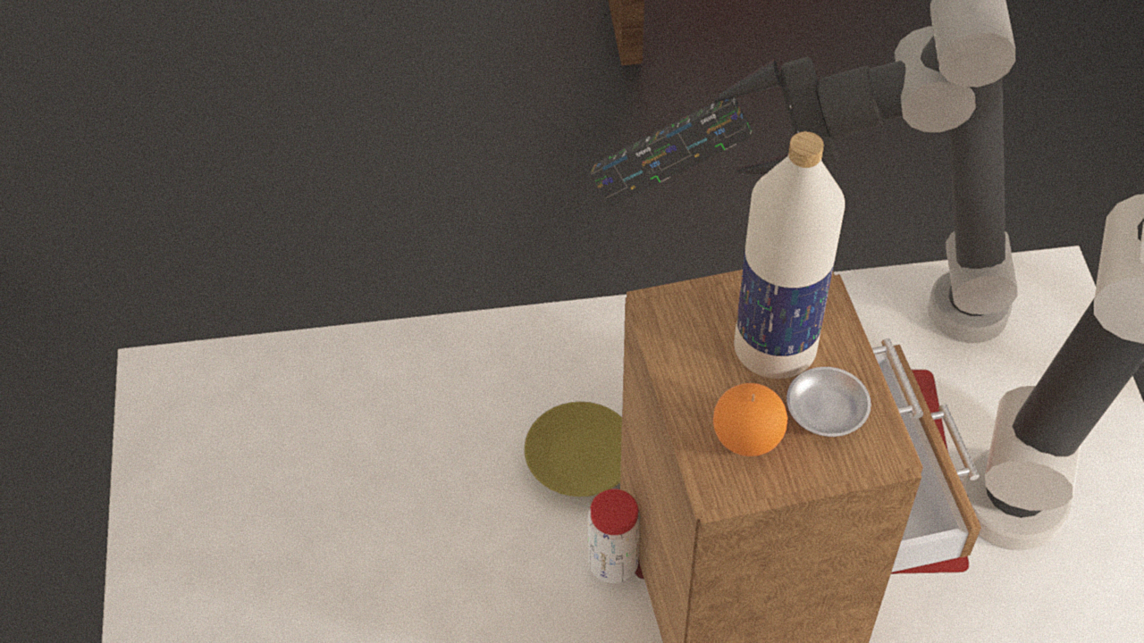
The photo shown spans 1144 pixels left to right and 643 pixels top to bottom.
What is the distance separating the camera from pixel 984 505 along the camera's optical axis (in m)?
2.015

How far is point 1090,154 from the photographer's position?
3455 millimetres

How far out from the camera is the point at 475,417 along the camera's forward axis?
84.46 inches

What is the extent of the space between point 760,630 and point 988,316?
648 mm

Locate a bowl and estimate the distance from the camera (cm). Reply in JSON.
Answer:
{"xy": [828, 401], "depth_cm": 163.9}

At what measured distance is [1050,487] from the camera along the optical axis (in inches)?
74.87

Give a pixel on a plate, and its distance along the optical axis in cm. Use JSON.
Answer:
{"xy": [576, 448], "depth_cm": 210.9}

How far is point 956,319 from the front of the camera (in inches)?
86.28

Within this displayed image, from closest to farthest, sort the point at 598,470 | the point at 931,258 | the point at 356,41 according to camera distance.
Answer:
the point at 598,470 < the point at 931,258 < the point at 356,41

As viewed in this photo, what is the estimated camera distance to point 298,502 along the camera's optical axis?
2069mm

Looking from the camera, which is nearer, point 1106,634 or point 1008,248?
point 1106,634

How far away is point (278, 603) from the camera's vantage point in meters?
1.982

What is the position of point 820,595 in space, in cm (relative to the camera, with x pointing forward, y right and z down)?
(175.4, 27.5, 30.3)

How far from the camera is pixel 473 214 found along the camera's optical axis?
3.373m

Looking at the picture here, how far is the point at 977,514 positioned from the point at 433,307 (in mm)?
1479

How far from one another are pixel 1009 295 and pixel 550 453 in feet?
2.143

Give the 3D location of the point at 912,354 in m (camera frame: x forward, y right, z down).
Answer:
(2.199, 0.472, 0.047)

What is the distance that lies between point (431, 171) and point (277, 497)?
58.54 inches

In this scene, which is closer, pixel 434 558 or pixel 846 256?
pixel 434 558
